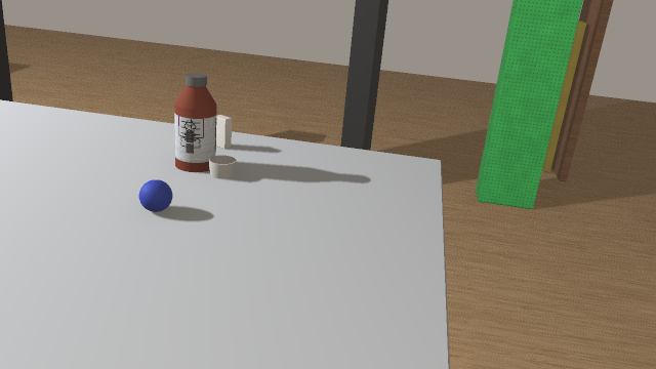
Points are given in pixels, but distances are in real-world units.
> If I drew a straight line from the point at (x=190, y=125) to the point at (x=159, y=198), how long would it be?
0.161 m
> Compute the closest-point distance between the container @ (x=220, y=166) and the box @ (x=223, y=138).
0.094 m
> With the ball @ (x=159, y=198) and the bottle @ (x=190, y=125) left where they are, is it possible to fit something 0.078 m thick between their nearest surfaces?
yes
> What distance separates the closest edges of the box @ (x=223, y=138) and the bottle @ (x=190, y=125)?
0.059 m
